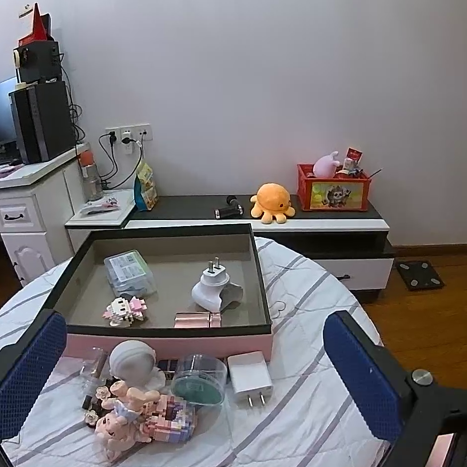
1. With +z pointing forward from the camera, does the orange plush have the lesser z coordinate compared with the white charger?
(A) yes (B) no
(B) no
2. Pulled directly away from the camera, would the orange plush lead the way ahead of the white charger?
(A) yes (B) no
(A) yes
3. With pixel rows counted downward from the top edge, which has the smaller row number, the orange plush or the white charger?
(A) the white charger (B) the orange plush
(B) the orange plush
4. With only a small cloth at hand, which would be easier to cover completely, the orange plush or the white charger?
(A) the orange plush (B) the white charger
(B) the white charger
